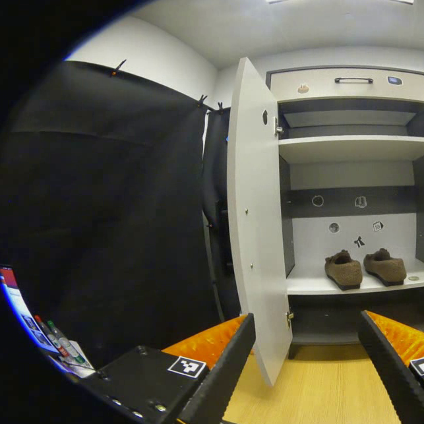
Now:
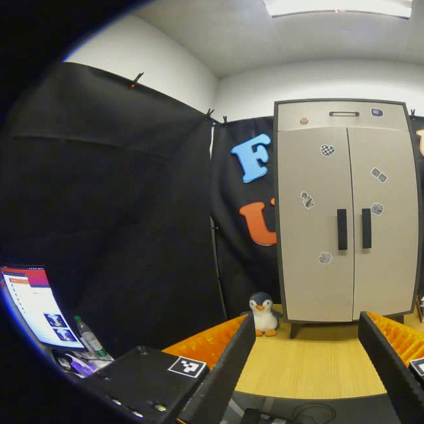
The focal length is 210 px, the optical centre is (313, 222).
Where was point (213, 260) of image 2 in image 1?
[207, 262]
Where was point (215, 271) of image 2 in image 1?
[210, 274]
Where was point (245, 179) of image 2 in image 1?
hidden
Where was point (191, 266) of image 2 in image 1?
[180, 269]
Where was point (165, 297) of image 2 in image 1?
[150, 303]
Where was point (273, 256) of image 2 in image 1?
hidden
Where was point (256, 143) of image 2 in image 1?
hidden
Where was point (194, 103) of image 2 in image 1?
[190, 92]
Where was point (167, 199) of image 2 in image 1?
[150, 193]
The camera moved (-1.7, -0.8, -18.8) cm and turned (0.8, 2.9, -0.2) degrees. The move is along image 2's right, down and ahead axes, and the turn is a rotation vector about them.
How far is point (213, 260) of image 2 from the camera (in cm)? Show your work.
In image 1: (207, 262)
Lens distortion: too large to triangulate
Depth: about 123.2 cm
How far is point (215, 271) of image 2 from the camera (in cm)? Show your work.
In image 1: (210, 274)
Lens distortion: too large to triangulate
Depth: about 123.7 cm
